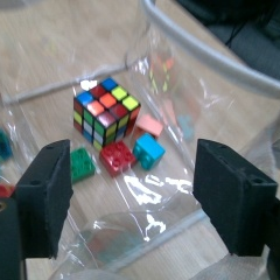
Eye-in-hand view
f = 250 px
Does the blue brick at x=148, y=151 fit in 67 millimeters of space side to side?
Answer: yes
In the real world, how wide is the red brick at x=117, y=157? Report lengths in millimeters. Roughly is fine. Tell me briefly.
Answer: The width of the red brick at x=117, y=157 is 34 millimeters.
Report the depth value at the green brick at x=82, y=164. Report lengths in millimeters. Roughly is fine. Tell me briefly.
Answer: The z-distance from the camera to the green brick at x=82, y=164 is 281 millimeters.
